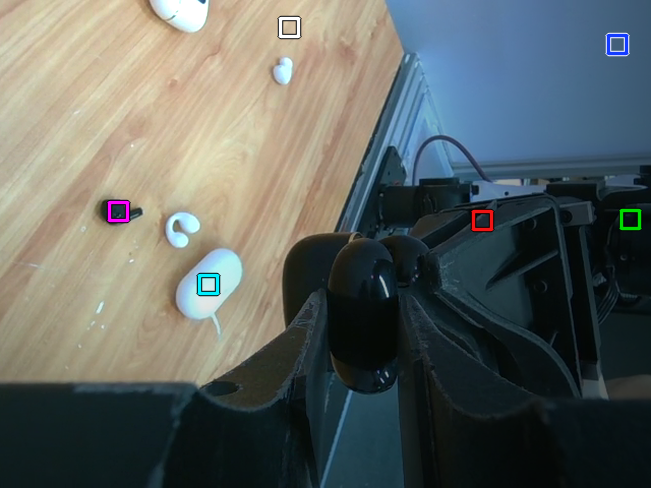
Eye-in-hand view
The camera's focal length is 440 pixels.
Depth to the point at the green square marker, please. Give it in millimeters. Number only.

235

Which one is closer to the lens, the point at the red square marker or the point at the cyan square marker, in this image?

point at the red square marker

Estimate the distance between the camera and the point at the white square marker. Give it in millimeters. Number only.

474

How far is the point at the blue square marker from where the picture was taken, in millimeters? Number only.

635

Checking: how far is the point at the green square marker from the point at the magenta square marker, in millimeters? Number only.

323

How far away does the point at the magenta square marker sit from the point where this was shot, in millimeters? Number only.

311

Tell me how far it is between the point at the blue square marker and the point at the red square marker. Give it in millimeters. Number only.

673

